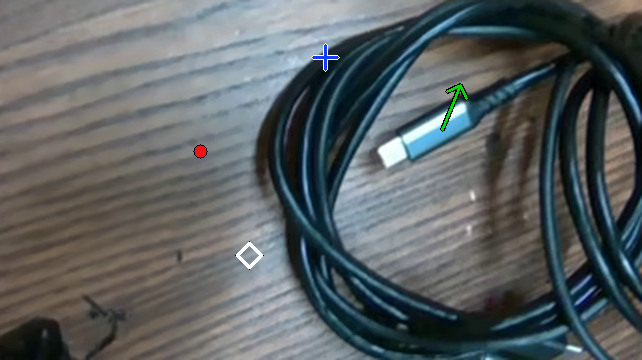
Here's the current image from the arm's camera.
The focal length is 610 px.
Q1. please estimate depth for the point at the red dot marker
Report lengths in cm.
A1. The point at the red dot marker sits 17.4 cm from the camera.

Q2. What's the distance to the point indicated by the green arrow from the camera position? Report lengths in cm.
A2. In this image, the depth of the point indicated by the green arrow is roughly 18.8 cm.

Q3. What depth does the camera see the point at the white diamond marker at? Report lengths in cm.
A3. The depth of the point at the white diamond marker is 17.6 cm.

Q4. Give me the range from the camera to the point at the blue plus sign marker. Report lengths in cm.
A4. Measured from the camera, the point at the blue plus sign marker is 17.4 cm away.

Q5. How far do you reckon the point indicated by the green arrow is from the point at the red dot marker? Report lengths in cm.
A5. The estimated distance from the point at the red dot marker to the point indicated by the green arrow is 8.2 cm.

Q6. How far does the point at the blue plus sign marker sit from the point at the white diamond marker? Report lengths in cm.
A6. The real-world distance between the point at the white diamond marker and the point at the blue plus sign marker is approximately 6.1 cm.

